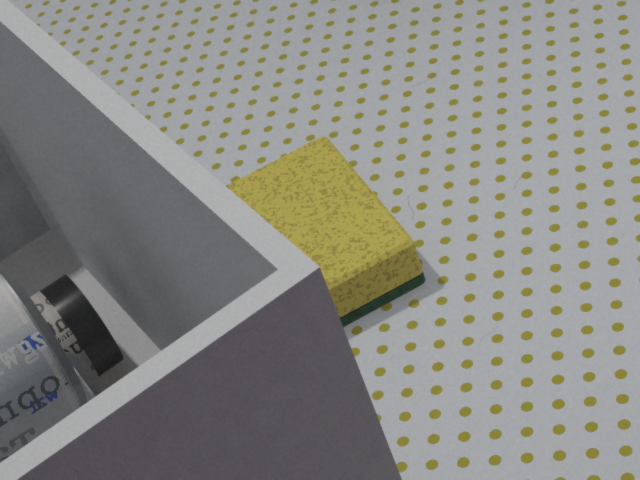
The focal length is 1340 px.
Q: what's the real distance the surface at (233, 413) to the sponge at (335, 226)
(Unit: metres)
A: 0.296 metres
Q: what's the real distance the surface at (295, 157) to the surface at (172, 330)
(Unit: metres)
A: 0.148 metres
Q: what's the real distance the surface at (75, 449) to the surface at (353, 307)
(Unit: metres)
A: 0.313 metres
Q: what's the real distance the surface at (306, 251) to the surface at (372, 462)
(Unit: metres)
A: 0.246 metres
